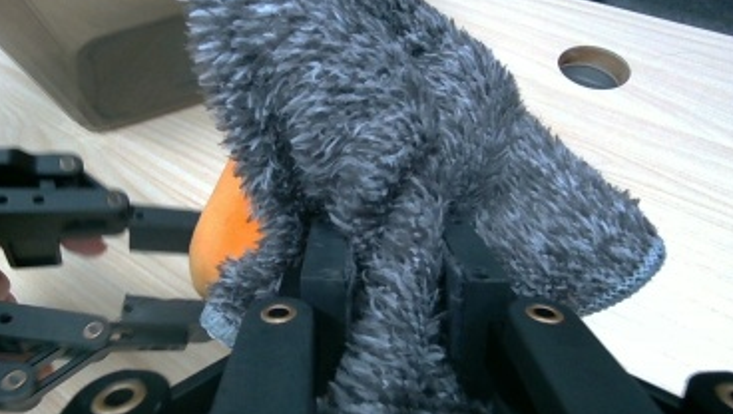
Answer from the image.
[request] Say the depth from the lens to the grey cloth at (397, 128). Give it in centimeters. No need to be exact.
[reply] Approximately 9 cm.
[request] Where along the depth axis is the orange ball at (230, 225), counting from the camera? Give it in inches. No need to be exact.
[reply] About 5 in.
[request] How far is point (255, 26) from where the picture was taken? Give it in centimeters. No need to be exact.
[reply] 9 cm from the camera.
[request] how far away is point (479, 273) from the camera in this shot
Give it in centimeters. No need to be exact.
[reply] Looks like 8 cm.
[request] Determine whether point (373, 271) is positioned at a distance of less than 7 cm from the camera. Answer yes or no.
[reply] no
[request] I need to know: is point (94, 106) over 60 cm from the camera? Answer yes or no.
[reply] no
